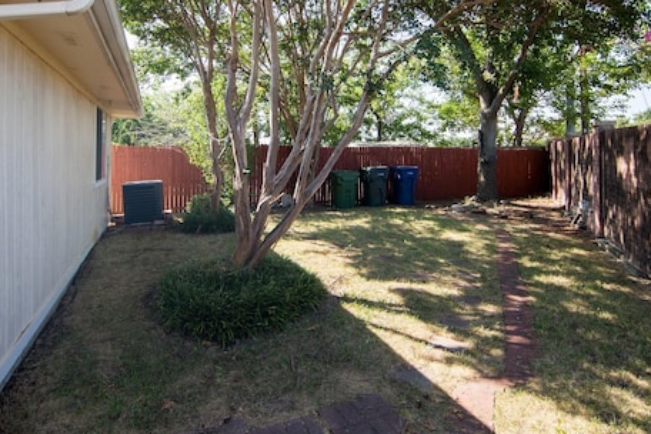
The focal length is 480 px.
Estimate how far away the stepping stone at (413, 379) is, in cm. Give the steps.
Endpoints: (393, 368), (434, 389)
Real size ~ 33.1 cm
Size in pixels = sqrt((434 - 393)**2 + (389 - 368)**2) = 46 px
Distance from the camera = focal length * real size / size in pixels = 480 * 33.1 / 46 = 345.4 cm
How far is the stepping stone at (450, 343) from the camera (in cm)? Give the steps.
Endpoints: (428, 339), (466, 349)
Real size ~ 33.1 cm
Size in pixels = sqrt((466 - 428)**2 + (349 - 339)**2) = 39 px
Distance from the camera = focal length * real size / size in pixels = 480 * 33.1 / 39 = 407.4 cm
